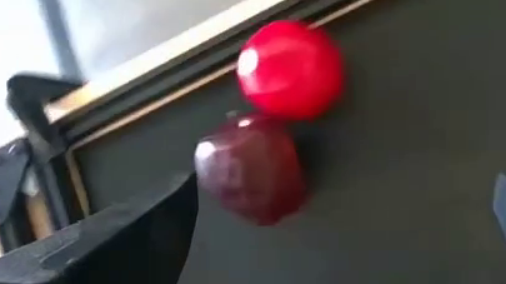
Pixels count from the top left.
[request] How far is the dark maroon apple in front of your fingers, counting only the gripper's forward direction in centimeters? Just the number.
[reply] 13.6
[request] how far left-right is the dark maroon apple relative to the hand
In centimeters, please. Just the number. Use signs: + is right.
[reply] -5.2
